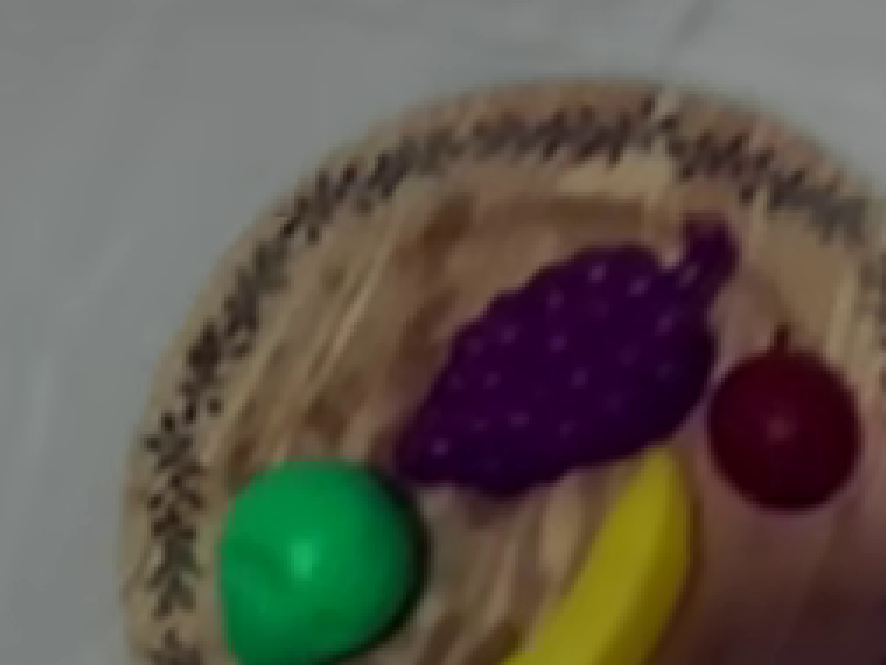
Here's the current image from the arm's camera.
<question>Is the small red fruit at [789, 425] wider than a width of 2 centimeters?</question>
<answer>yep</answer>
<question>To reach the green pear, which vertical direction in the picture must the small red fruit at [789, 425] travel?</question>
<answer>down</answer>
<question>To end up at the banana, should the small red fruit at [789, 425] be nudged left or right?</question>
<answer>left</answer>
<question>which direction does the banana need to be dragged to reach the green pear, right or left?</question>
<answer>left</answer>
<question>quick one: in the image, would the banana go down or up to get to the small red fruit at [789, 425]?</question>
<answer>up</answer>
